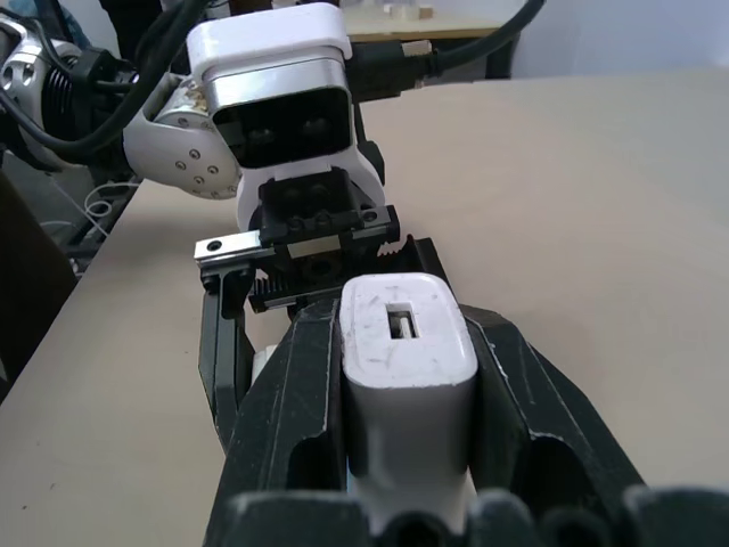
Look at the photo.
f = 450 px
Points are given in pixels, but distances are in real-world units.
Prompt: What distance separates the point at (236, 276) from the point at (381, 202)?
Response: 6.9 centimetres

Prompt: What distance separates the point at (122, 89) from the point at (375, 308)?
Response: 22.9 centimetres

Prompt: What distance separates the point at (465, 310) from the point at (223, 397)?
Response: 7.4 centimetres

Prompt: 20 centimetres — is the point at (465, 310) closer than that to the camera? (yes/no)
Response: yes

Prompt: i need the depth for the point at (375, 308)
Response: 8.2 centimetres

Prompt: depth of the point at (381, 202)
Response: 18.9 centimetres

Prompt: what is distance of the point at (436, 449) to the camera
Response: 7.4 centimetres

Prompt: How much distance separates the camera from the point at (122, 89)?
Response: 23.9 centimetres

